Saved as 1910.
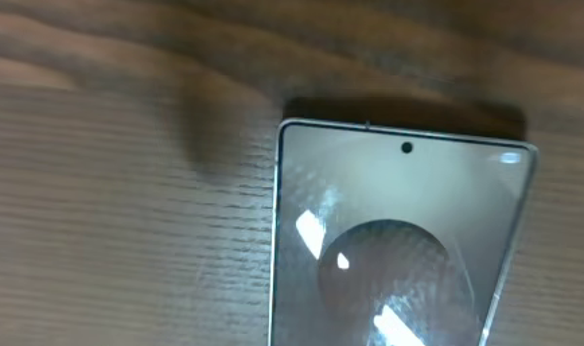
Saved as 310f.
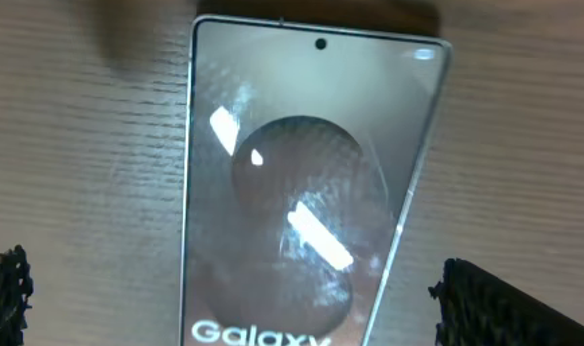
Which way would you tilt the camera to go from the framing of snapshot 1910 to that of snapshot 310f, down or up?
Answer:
down
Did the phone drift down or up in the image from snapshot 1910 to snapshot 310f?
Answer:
up
